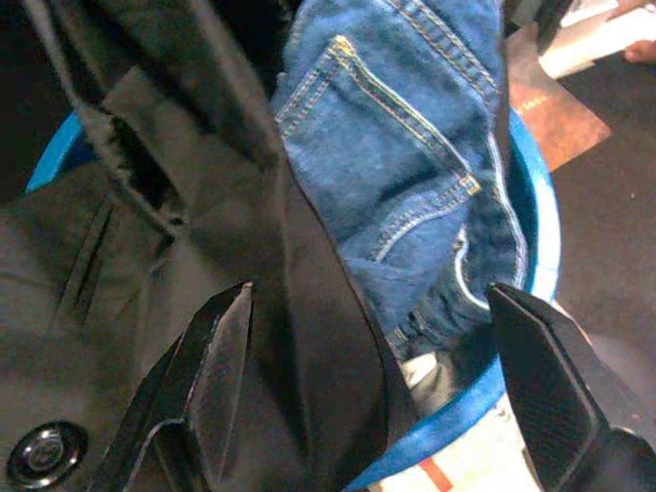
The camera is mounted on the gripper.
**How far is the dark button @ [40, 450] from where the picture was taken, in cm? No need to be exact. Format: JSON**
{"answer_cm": 14}

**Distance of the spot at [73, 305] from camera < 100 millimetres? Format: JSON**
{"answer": false}

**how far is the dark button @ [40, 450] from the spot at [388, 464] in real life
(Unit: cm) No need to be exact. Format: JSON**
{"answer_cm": 12}

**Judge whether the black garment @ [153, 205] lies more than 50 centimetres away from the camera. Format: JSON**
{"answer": false}

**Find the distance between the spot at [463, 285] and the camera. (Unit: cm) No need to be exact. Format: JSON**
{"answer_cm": 22}

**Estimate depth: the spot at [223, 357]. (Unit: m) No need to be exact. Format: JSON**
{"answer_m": 0.09}

